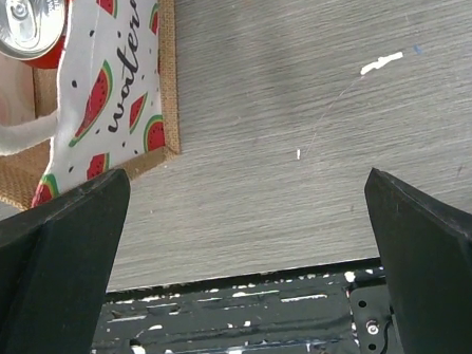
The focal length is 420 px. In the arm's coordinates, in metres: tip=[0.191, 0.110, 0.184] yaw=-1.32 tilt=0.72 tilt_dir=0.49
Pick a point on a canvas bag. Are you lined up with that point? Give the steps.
Canvas bag: at (10, 178)
Spot straight below the gripper: (294, 114)
Error right in the picture: about -0.129 m
Error up in the picture: about -0.016 m
Picture right, in the arm's axes = (cos(yaw), sin(yaw)) = (cos(-1.32), sin(-1.32)) = (0.248, -0.969)
Picture up, in the arm's axes = (-sin(yaw), cos(yaw)) = (0.969, 0.248)
Move = error right * picture right + error up * picture up = -0.129 * (0.248, -0.969) + (-0.016) * (0.969, 0.248) = (-0.047, 0.121) m
Target = tip + move = (0.191, 0.110) + (-0.047, 0.121) = (0.144, 0.231) m
Length of the move = sqrt((-0.047)^2 + 0.121^2) = 0.130 m
Lined up (within 0.02 m)? 0.130 >= 0.02, so no
